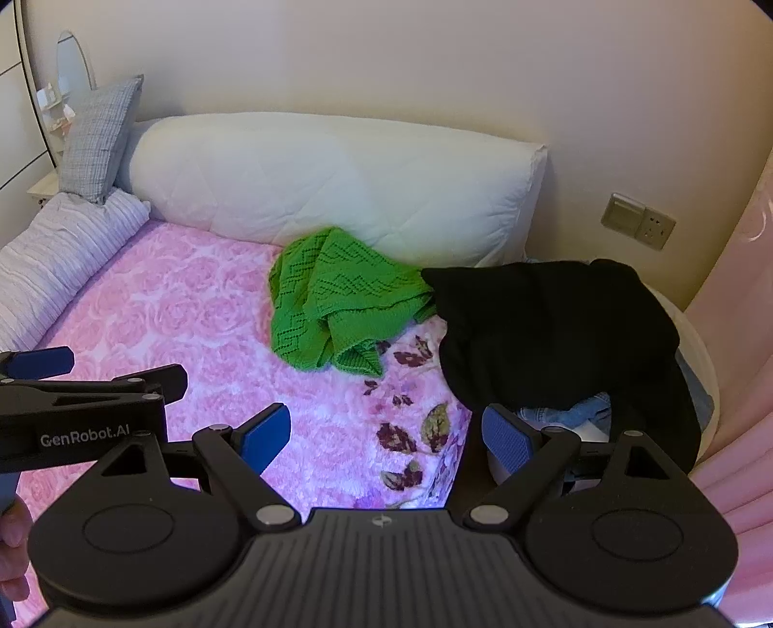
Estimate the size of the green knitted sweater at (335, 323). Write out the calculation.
Physical span ≈ 24.5 cm
Edges: (312, 369), (373, 250)
Span in the image = √((373 - 312)² + (369 - 250)²) = 134 px
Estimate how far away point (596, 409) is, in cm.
47.9
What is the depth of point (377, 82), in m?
0.663
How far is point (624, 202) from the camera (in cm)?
63.1
